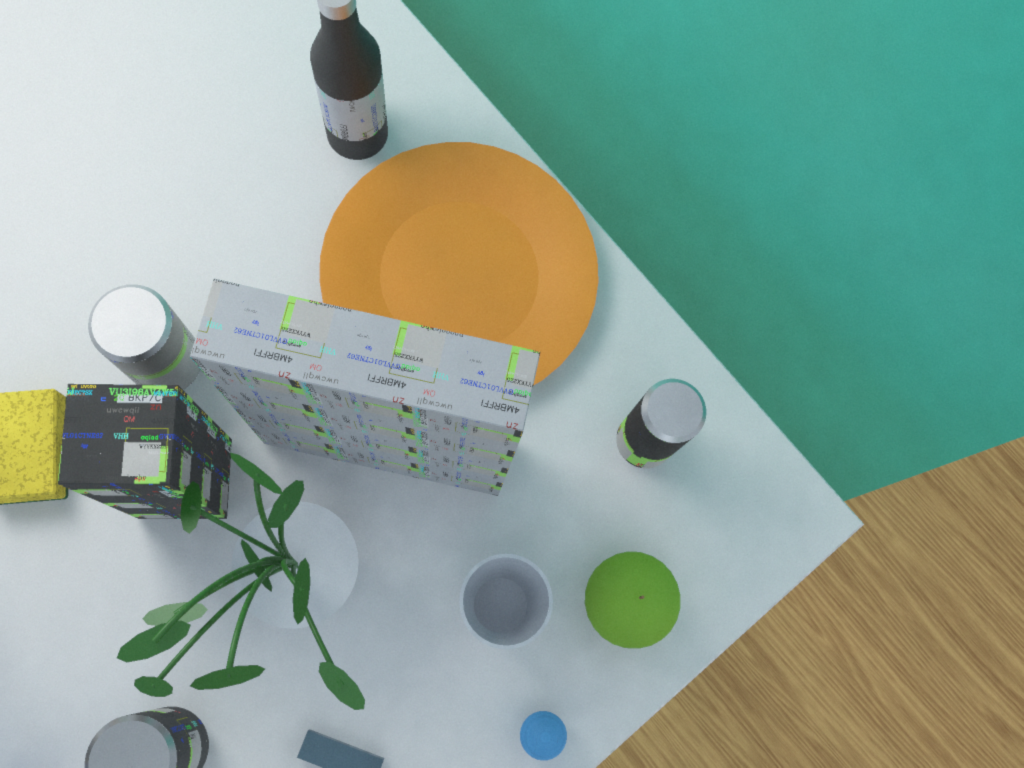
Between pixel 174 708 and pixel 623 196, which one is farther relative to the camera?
pixel 623 196

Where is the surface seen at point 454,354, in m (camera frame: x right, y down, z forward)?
(-0.037, -0.019, 0.682)

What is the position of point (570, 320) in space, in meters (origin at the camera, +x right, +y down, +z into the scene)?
(0.054, -0.059, 0.990)

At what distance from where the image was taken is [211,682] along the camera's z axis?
622 millimetres

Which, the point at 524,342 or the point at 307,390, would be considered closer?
the point at 307,390

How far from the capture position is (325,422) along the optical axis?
0.791 m

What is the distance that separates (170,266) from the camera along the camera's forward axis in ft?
3.257

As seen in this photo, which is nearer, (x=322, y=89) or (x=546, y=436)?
(x=322, y=89)

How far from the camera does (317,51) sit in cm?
88.2

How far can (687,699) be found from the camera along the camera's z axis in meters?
1.558

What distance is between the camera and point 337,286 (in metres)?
0.982

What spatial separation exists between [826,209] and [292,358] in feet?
1.553

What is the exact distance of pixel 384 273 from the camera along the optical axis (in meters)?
1.001

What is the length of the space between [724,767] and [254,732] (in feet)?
2.846

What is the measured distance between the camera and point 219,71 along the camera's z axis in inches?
41.10

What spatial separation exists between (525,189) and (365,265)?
17.0 cm

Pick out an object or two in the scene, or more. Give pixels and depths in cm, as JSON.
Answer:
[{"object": "can", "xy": [143, 337], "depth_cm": 85.0}, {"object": "ball", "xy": [543, 735], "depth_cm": 87.6}]

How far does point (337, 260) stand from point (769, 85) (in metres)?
0.413
